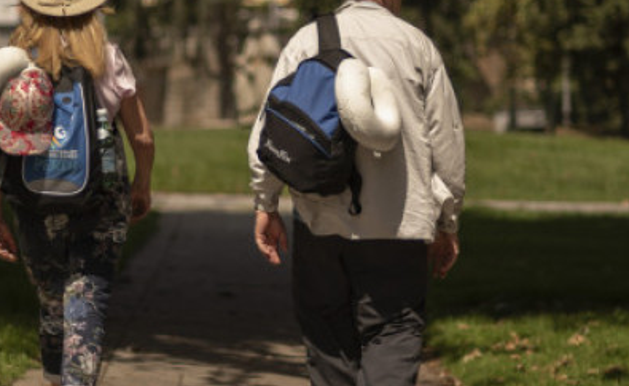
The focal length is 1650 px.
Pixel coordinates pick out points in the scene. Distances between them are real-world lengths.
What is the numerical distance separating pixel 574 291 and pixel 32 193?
6264 millimetres

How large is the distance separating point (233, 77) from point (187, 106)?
462 cm

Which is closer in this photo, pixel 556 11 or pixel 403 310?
pixel 403 310

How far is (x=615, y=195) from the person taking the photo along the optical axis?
2344 centimetres

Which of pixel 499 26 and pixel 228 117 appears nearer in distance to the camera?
pixel 499 26

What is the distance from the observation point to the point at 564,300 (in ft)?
36.2

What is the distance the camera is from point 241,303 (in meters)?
11.6

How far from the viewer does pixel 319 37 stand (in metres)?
5.93

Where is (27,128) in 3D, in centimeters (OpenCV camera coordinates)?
(-101, -23, 575)

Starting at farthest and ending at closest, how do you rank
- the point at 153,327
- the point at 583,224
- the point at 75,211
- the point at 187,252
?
the point at 583,224, the point at 187,252, the point at 153,327, the point at 75,211

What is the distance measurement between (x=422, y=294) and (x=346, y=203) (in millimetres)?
452

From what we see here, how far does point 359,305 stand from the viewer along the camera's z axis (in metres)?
5.95

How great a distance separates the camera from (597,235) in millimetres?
16309

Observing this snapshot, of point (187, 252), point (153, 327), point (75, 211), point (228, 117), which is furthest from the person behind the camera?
point (228, 117)

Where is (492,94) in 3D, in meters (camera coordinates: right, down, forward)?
(6.79, -3.74, 63.49)

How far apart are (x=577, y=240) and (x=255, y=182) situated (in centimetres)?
1015

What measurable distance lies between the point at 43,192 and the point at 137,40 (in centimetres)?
4441

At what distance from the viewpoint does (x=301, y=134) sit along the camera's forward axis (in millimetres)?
5720

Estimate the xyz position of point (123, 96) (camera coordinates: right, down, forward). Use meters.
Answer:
(-0.70, -0.35, 5.98)

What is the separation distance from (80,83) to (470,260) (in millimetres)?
8313

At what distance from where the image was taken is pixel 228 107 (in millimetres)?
53166

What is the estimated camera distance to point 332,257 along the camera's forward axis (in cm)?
599

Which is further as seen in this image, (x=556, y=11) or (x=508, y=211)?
(x=556, y=11)
